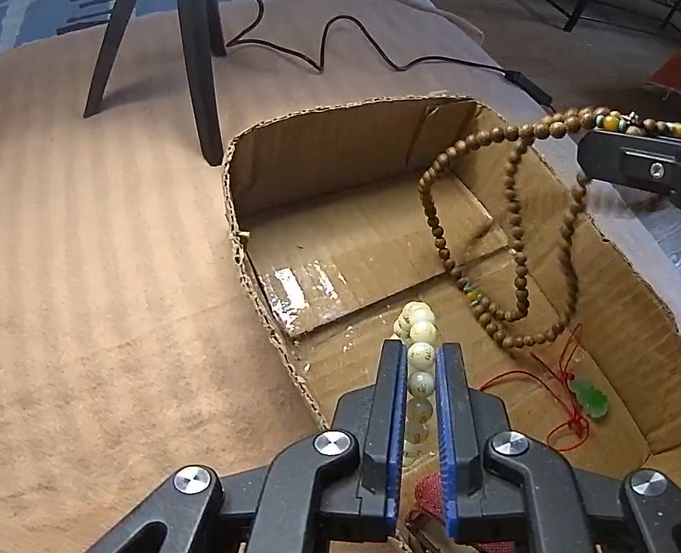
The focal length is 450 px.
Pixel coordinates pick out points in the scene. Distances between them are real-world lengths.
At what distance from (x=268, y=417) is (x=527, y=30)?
1.554m

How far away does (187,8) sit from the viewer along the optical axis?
22.6 centimetres

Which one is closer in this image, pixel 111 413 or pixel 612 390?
pixel 111 413

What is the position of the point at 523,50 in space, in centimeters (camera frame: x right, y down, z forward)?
(54.2, -69.4, 117.6)

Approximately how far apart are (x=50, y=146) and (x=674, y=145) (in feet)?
1.168

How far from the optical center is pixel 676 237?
839 millimetres

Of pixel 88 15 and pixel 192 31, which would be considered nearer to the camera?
pixel 192 31

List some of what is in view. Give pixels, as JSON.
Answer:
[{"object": "tan blanket", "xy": [14, 292]}]

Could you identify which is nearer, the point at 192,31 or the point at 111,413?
the point at 111,413

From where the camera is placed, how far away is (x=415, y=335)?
12.4 centimetres

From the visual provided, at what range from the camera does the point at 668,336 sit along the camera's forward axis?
0.193 meters

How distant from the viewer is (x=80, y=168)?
0.860 feet

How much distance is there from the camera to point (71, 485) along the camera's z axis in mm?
167

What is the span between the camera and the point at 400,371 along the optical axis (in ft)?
0.358

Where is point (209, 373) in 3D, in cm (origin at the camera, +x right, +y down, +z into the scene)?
(-6.4, 4.7, 21.0)

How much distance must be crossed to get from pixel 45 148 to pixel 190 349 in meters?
0.194

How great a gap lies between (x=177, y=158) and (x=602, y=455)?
317 mm

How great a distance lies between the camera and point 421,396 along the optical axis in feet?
0.390
